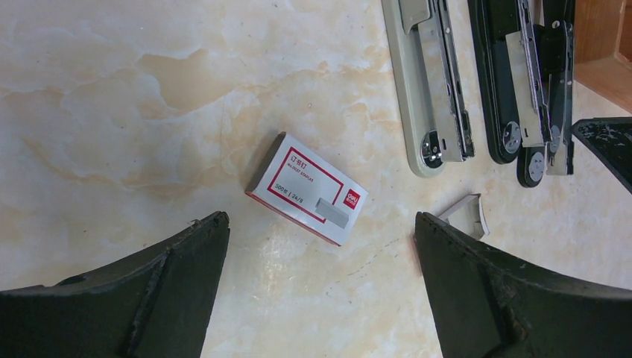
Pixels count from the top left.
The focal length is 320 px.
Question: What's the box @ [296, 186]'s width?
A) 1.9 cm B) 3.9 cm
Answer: B

